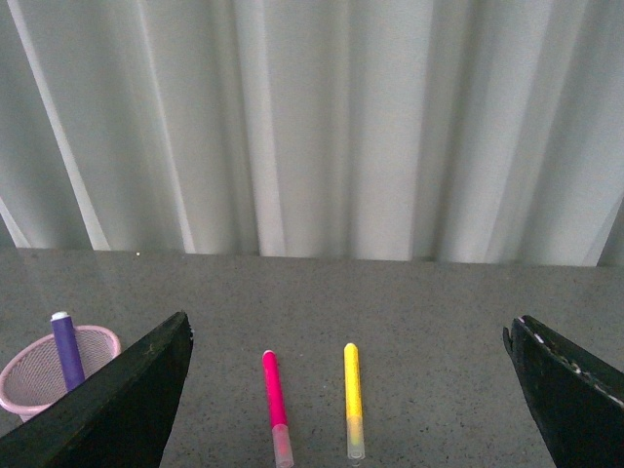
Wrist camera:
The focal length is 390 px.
If the yellow marker @ (352, 361) and the purple pen @ (61, 321) traded places, would the yellow marker @ (352, 361) then be on the left or right of the purple pen @ (61, 321) in the photo? left
A curtain drawn across the picture starting from the right side would cover which first, the yellow marker @ (352, 361) or the purple pen @ (61, 321)? the yellow marker
